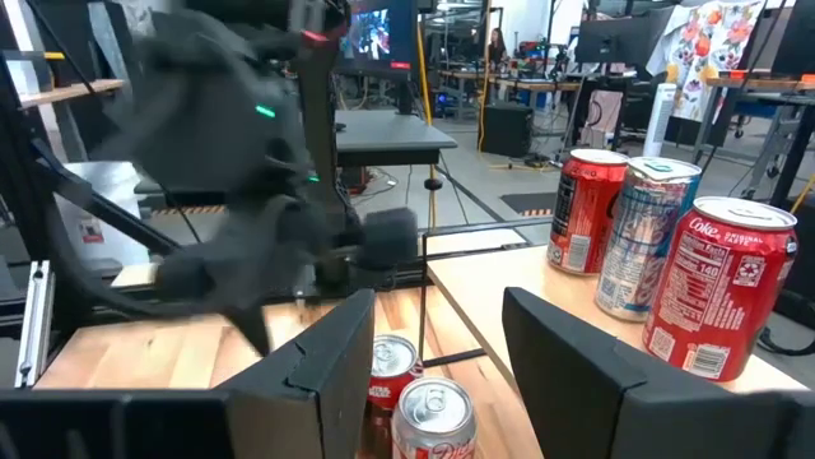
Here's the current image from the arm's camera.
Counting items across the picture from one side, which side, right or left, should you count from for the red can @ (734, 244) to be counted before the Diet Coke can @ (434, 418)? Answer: right
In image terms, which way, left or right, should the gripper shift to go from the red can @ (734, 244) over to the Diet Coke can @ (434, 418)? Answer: left
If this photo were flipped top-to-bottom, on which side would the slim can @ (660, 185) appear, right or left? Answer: right
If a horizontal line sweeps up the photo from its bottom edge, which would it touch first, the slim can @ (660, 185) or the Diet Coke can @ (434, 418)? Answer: the Diet Coke can
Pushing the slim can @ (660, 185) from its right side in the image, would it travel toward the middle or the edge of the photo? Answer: the middle
